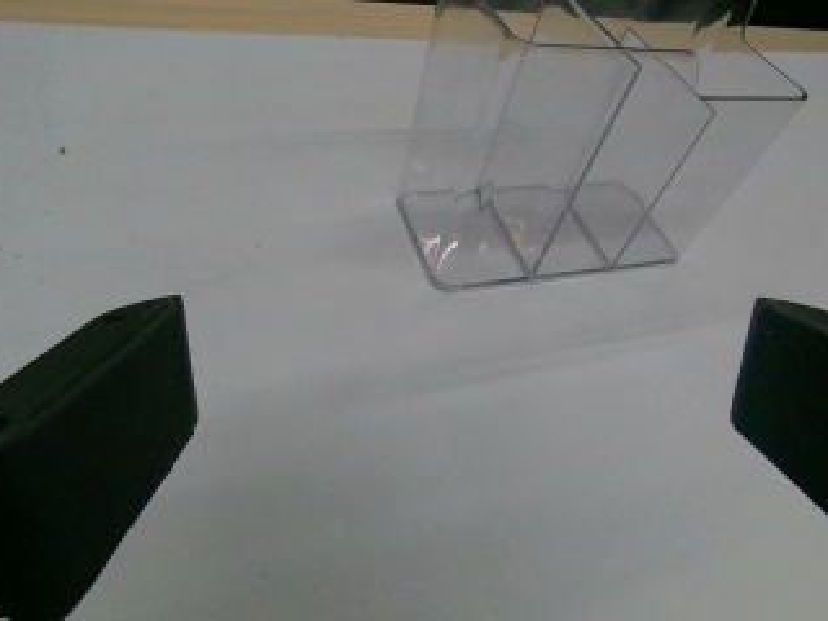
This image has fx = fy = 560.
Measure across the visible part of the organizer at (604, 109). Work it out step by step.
Actual size ≈ 14.8 cm
Opposite edges: (407, 144), (767, 144)
Size in the image = 767 - 407 = 360 px
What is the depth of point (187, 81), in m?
0.282
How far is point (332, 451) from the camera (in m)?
0.175
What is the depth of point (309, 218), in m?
0.236
